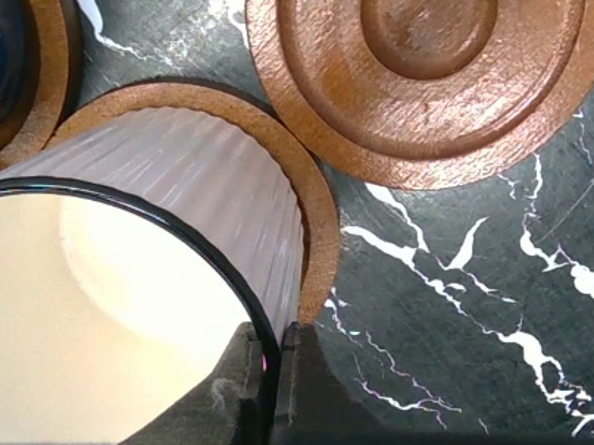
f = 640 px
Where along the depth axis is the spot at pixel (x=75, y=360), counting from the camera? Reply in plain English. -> The camera sees the spot at pixel (x=75, y=360) at a depth of 6.9 in.
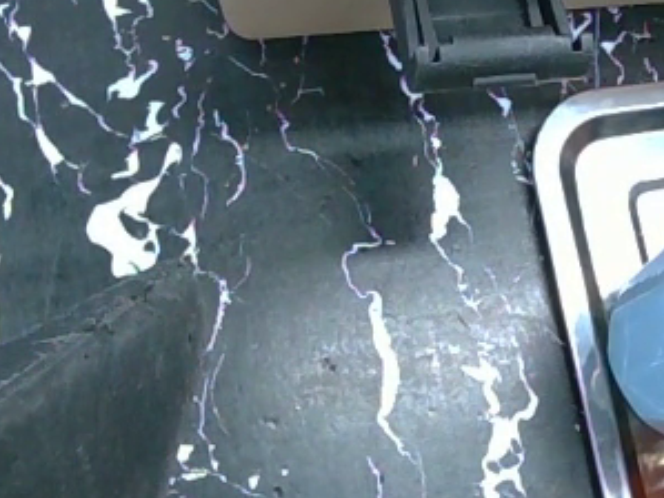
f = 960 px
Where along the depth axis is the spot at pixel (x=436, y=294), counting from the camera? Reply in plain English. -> The camera sees the spot at pixel (x=436, y=294) at a depth of 15.2 in.
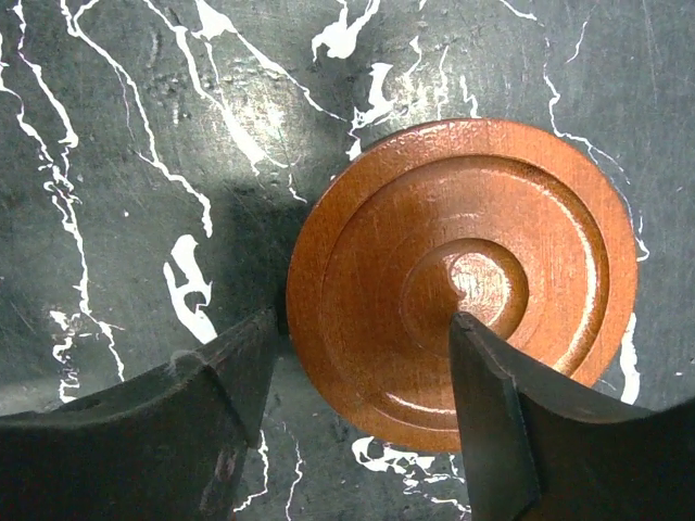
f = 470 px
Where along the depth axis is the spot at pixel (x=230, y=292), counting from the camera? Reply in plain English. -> The camera sees the spot at pixel (x=230, y=292) at a depth of 6.0 in.
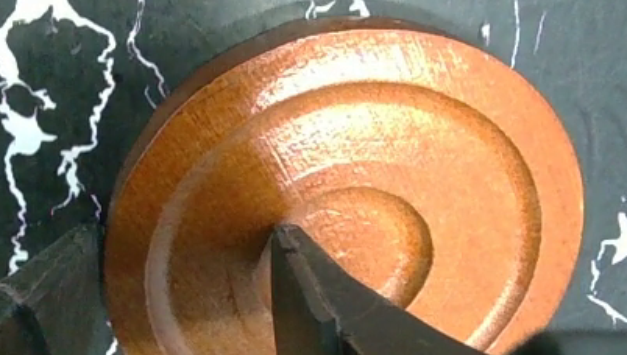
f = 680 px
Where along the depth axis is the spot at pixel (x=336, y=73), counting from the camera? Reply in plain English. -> The camera sees the spot at pixel (x=336, y=73) at a depth of 5.2 in.
